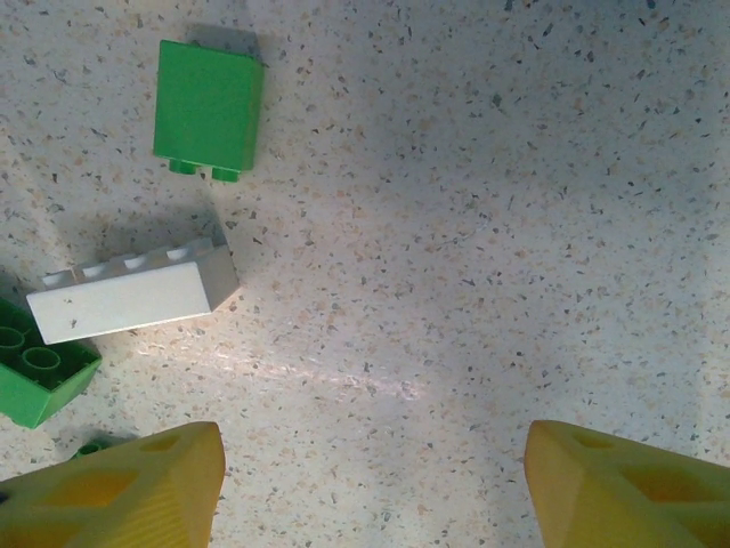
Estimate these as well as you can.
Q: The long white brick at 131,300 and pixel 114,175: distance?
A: Approximately 2.2 inches.
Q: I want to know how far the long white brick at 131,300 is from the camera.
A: Depth: 6.0 inches.
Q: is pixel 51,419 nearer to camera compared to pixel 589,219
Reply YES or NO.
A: NO
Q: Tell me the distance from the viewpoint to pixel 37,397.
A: That's 6.4 inches.
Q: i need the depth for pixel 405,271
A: Maybe 7.0 inches.
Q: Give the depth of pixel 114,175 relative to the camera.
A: That's 6.8 inches.
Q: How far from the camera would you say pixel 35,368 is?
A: Roughly 6.7 inches from the viewpoint.
